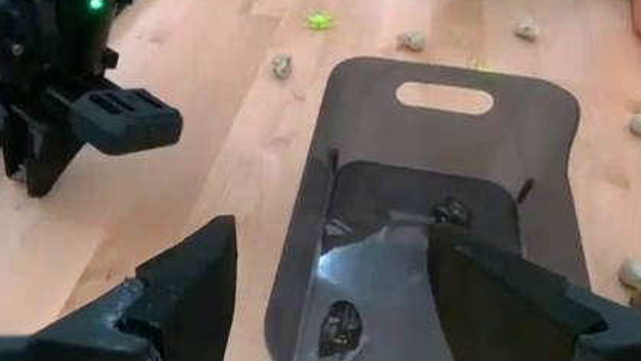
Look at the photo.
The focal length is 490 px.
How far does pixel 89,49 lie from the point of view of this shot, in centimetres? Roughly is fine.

27 cm

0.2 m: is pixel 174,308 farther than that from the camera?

no

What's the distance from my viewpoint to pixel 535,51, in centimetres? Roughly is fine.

45 cm

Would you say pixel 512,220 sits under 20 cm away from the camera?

no

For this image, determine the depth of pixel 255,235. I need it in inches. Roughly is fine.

12 in

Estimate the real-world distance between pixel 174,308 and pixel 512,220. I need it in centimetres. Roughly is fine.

30 cm

